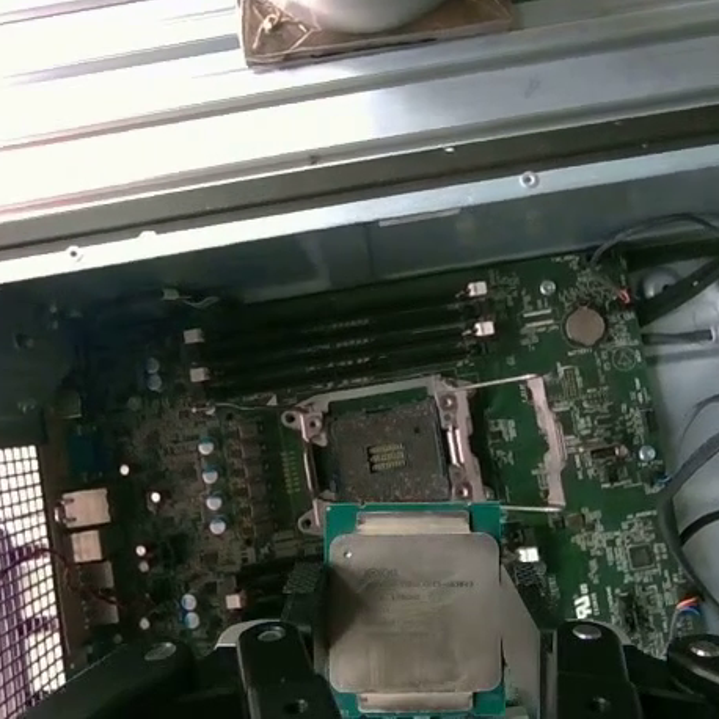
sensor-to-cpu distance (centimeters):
15.6
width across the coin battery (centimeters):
2.1
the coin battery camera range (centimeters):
32.5
